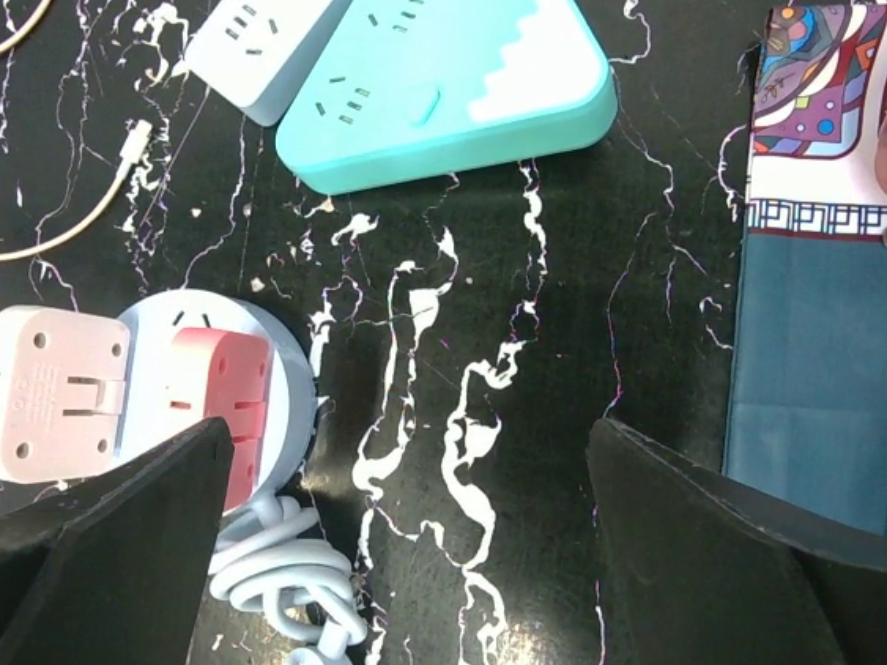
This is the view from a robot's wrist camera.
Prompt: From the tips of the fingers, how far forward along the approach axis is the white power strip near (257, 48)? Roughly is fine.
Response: 0.19 meters

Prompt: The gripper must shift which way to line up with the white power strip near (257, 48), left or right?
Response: left

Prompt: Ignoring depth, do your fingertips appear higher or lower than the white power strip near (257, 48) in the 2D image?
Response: lower

